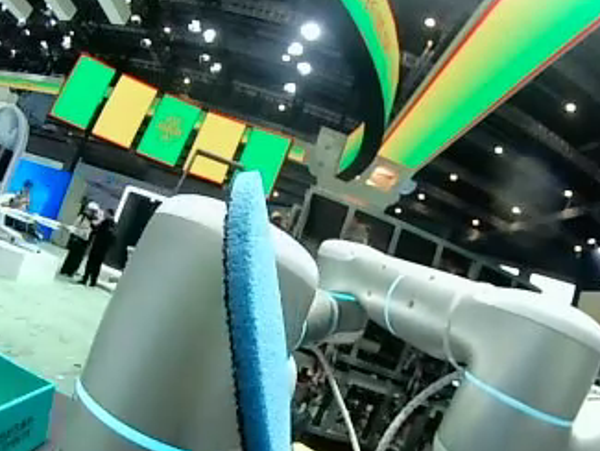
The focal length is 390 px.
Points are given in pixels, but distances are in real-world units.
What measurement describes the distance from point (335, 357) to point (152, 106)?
636.9 centimetres

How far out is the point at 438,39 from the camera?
457.2cm

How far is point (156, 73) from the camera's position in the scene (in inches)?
272.96

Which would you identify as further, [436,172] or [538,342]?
[436,172]

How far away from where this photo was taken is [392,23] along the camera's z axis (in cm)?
447.0

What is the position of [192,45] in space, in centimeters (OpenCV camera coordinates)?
(-181.8, -323.7, 619.6)

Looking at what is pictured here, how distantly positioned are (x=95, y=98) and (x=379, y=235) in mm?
6500

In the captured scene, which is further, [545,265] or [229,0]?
[545,265]

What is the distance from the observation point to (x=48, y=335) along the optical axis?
128.36 inches

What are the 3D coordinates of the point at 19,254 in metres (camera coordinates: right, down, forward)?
(-3.968, 0.199, 4.522)

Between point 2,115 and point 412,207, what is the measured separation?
24.197 ft

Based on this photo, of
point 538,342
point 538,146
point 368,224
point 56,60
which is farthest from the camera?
point 56,60

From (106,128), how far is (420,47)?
5.516 meters

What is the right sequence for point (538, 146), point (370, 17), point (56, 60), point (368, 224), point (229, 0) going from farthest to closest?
point (56, 60), point (538, 146), point (229, 0), point (370, 17), point (368, 224)

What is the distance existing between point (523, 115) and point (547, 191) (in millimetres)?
1845

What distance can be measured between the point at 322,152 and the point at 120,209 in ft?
12.314

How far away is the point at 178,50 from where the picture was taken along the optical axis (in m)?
6.363

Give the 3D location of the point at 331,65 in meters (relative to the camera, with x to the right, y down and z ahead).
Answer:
(0.470, -2.472, 5.645)

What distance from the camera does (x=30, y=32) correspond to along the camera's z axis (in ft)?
19.302

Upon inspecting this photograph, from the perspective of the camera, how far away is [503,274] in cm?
238.8

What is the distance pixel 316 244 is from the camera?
7.707ft

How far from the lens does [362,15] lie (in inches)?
163.83

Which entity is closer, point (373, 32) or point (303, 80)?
point (373, 32)
